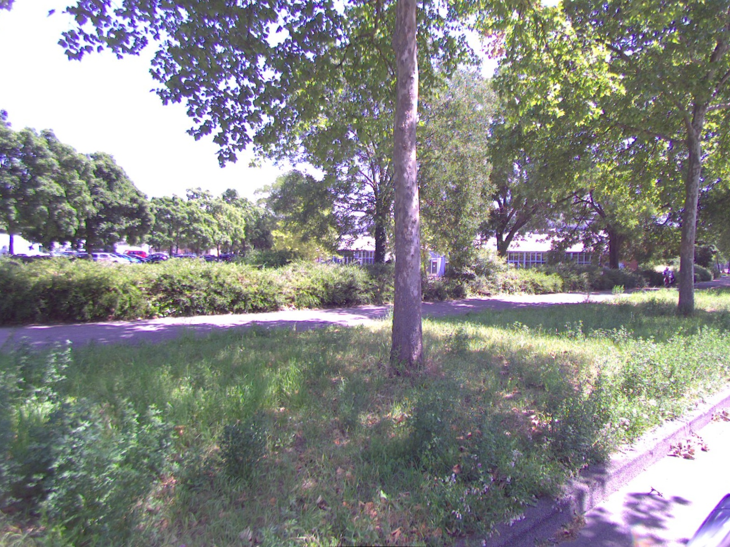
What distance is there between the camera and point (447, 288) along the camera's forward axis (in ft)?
59.2

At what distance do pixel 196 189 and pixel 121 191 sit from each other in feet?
91.8

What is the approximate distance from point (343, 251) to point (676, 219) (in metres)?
28.7

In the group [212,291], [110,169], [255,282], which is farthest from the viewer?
[110,169]

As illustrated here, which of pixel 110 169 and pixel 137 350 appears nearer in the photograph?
pixel 137 350

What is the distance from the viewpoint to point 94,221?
37.9m

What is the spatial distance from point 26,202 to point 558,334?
112ft

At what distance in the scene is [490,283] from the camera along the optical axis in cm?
1944

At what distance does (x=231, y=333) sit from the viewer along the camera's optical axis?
7.71m

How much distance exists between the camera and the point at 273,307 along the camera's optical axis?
12.7 m

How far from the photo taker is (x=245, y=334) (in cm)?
784

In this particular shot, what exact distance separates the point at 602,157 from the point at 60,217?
32048 millimetres

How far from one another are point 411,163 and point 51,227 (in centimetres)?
3265

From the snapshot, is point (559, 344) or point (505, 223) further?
point (505, 223)

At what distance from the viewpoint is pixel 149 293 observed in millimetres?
11114

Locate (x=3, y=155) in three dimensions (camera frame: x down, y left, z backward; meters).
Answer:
(-7.04, 22.34, -28.72)

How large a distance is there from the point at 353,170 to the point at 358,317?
376 centimetres

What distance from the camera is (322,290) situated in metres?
13.8

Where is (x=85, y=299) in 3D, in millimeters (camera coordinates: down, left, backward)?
(526, 5922, -9822)

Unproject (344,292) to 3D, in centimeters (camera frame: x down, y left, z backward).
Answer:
(57, 64, -1418)

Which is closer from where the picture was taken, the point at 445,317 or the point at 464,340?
the point at 464,340

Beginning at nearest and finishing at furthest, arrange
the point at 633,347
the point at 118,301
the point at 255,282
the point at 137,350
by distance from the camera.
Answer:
the point at 137,350 → the point at 633,347 → the point at 118,301 → the point at 255,282

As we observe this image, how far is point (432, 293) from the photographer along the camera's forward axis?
54.8ft
